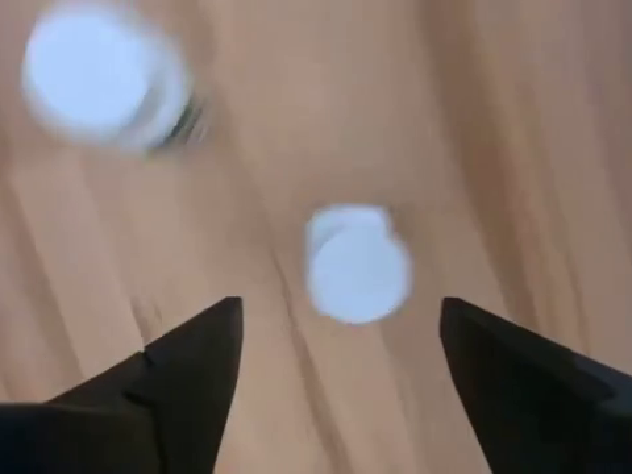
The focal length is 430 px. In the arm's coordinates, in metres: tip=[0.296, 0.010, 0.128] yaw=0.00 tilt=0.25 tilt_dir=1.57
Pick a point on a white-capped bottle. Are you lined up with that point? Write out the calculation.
White-capped bottle: pixel (357, 263)
Spot straight below the gripper: (333, 272)
Error right in the picture: about 0.010 m
Error up in the picture: about 0.003 m
Picture right, in the arm's axes = (cos(yaw), sin(yaw)) = (cos(0.00), sin(0.00)) = (1.000, 0.000)
Picture up, in the arm's axes = (-sin(yaw), cos(yaw)) = (0.000, 1.000)
Move = error right * picture right + error up * picture up = 0.010 * (1.000, 0.000) + 0.003 * (0.000, 1.000) = (0.010, 0.003) m
Goal = tip + move = (0.296, 0.010) + (0.010, 0.003) = (0.306, 0.013) m
Length of the move = sqrt(0.010^2 + 0.003^2) = 0.010 m
Lined up (within 0.02 m)? 0.010 < 0.02, so yes
